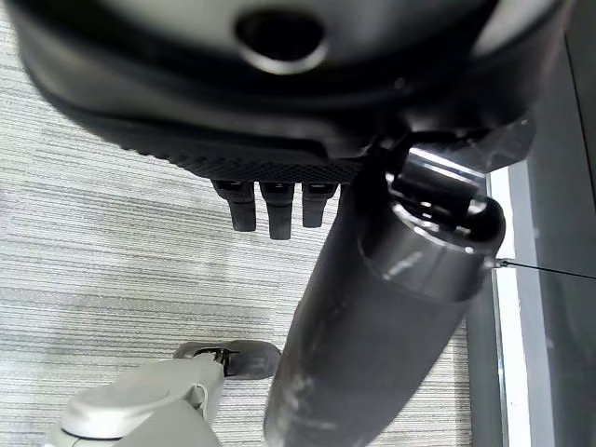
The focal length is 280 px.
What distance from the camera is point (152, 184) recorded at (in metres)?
0.544

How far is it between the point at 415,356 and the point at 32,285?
634 mm

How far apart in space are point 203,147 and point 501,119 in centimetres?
6.2

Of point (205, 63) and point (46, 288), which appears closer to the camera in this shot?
point (205, 63)

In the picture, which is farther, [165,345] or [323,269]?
[165,345]

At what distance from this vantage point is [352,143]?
0.206 ft

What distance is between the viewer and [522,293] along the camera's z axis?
0.534m

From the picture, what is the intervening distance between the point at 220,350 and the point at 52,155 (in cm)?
46.1

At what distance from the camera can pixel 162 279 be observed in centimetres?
52.2

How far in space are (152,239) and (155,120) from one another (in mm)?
542

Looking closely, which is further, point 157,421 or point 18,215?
point 18,215

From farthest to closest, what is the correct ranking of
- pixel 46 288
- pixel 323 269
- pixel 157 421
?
pixel 46 288 > pixel 157 421 > pixel 323 269

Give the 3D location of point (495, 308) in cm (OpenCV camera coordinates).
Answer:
(36.4, 14.6, 55.8)

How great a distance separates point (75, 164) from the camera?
51.6cm

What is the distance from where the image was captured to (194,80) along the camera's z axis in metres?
0.050

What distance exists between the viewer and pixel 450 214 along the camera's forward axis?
0.202ft

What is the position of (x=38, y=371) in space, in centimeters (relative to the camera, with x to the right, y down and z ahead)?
(-43.9, 22.1, 45.3)

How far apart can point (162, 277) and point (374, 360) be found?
1.768ft

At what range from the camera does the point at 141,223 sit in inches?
20.77

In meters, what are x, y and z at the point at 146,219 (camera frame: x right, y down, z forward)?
(-0.307, -0.028, 0.531)

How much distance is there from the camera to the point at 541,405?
50.3cm

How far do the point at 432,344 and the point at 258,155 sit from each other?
61 mm

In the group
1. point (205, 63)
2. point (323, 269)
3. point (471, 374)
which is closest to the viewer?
point (205, 63)
